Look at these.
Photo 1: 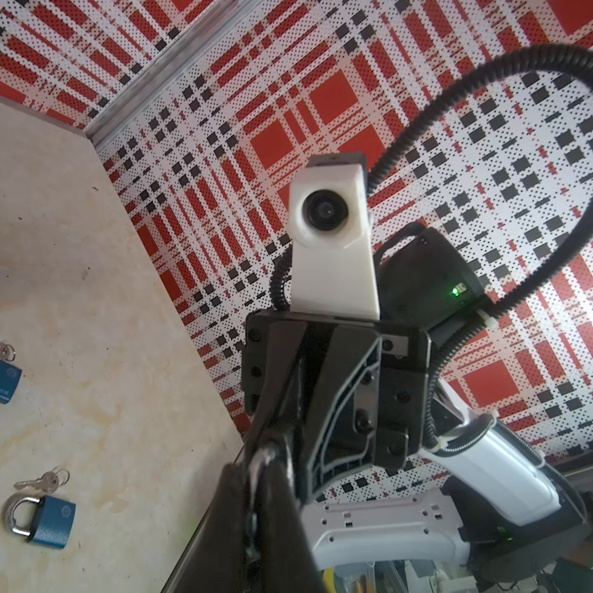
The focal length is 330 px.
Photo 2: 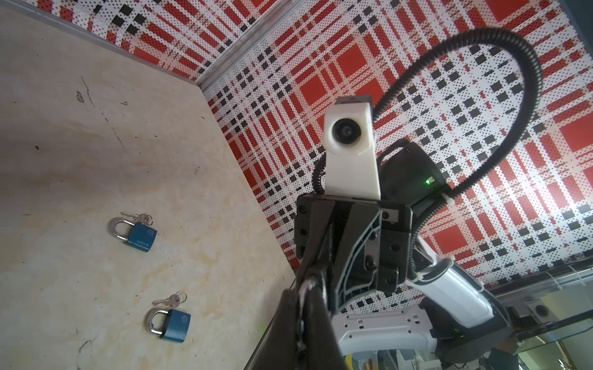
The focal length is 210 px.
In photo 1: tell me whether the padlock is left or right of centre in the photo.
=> Left
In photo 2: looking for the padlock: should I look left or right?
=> Left
